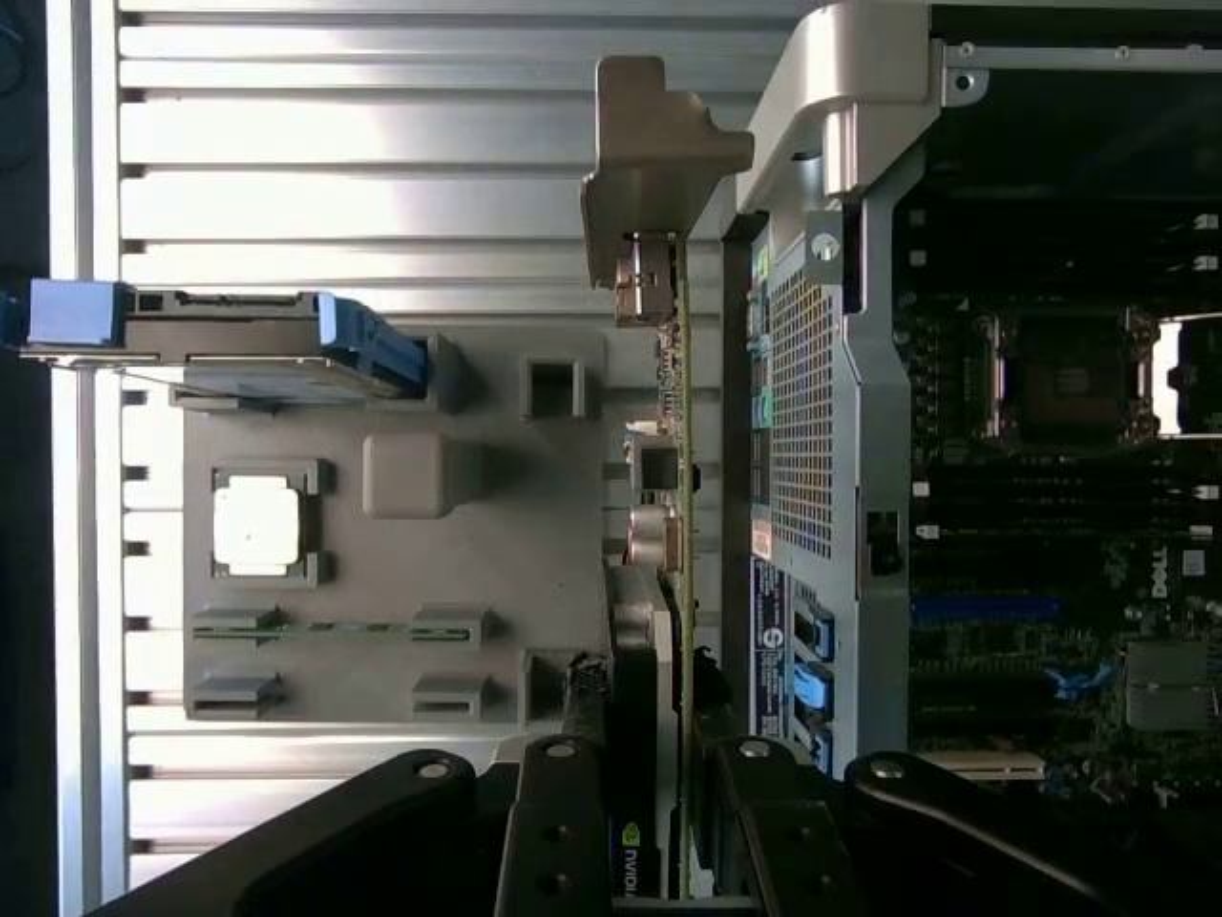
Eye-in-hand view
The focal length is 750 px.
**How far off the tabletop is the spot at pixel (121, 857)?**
about 0.0 cm

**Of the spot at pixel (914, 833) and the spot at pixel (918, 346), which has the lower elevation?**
the spot at pixel (918, 346)

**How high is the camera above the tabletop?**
about 39.6 cm

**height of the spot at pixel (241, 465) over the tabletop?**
about 1.6 cm

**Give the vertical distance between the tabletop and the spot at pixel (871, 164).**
about 16.1 cm

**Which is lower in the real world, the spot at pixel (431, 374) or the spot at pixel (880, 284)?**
the spot at pixel (431, 374)

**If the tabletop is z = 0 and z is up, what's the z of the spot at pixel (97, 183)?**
about 0.0 cm

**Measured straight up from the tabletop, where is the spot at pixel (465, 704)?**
about 2.2 cm

